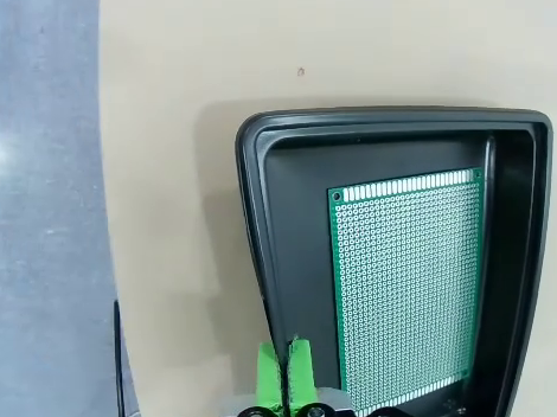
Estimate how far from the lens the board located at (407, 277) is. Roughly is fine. 18 cm
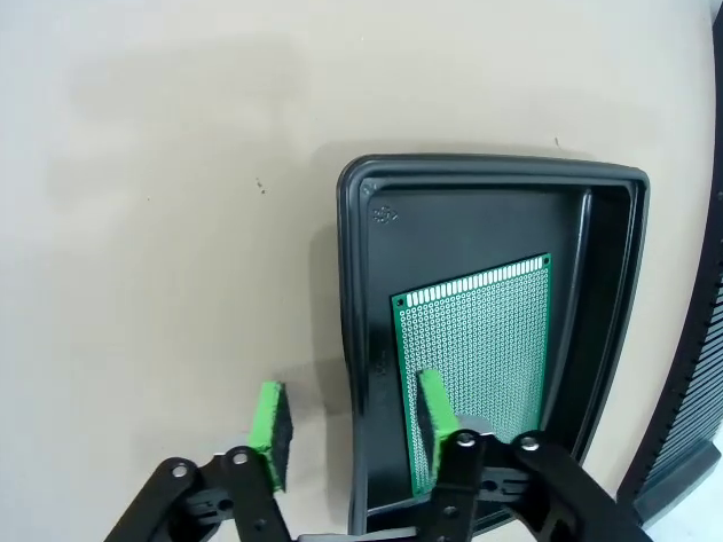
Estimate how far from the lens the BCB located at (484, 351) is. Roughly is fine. 18 cm
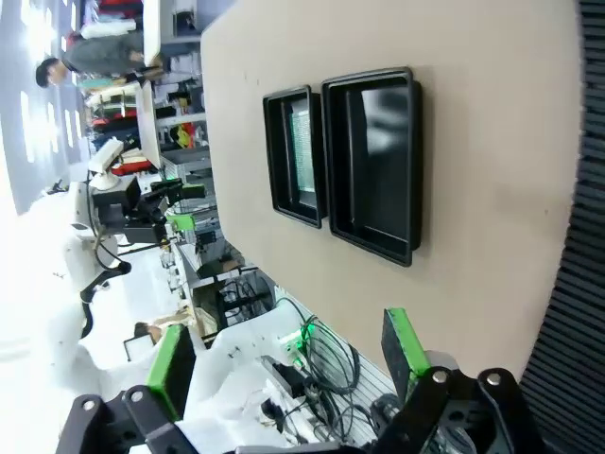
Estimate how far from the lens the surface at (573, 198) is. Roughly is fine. 18 cm
